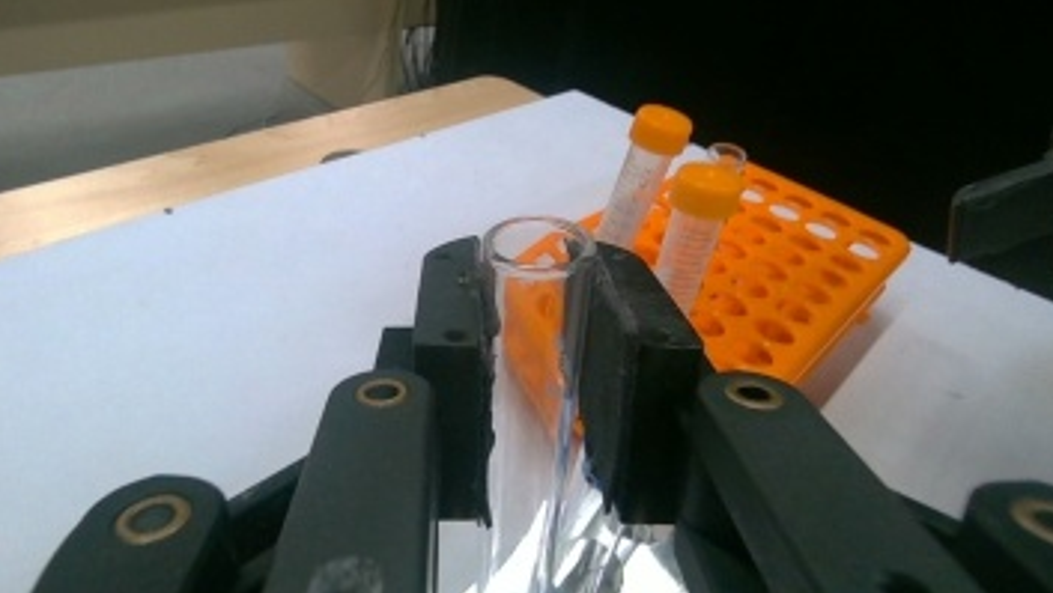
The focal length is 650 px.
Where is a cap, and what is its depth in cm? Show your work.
Position in the image: (660, 126)
Edges: (633, 120), (687, 138)
Apparent span = √((687 − 633)² + (138 − 120)²) = 57 px
Physical span ≈ 2.0 cm
Depth = focal length × physical span / apparent span = 650 × 2.0 / 57 = 22.8 cm
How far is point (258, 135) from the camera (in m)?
0.504
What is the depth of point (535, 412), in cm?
8.9
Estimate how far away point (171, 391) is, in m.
0.270
